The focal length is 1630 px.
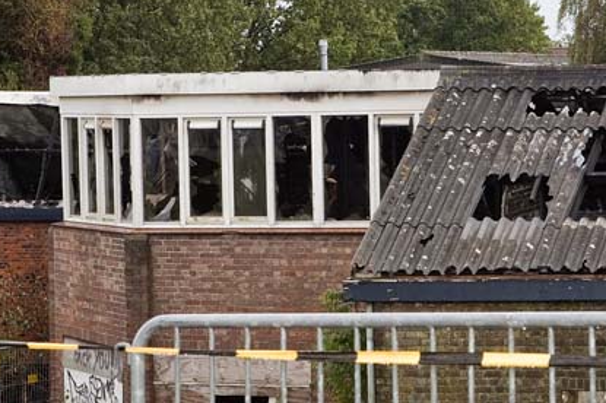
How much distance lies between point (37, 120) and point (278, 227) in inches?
256

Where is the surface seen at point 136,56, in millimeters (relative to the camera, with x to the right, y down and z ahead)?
(-5010, -4376, 49192)

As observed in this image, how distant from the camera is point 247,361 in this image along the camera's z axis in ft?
25.7

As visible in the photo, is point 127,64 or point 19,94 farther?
point 127,64

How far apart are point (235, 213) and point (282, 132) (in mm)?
1036

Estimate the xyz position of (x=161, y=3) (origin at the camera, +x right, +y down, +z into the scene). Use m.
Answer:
(-4.26, -5.95, 49.05)

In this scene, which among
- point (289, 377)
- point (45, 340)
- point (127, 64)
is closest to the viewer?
point (289, 377)

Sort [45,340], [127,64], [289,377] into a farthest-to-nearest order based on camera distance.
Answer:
[127,64] > [45,340] > [289,377]

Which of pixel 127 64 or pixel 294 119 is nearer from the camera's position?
pixel 294 119

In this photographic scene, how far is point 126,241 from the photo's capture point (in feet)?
58.3

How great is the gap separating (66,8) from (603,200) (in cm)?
2912

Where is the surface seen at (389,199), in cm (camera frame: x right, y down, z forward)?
(77, -2, 1459)

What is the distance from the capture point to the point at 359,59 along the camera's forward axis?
186 ft

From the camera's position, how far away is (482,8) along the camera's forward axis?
7508 centimetres

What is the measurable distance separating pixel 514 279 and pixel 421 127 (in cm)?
241

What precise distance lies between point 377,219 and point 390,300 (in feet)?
3.25

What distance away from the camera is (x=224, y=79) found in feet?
56.9

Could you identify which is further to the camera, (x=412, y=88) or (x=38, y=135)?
(x=38, y=135)

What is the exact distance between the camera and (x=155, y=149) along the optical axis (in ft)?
58.7

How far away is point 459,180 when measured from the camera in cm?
1460

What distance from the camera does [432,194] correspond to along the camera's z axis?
47.7ft

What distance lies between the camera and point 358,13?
55.1 m

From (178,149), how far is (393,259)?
15.1 feet
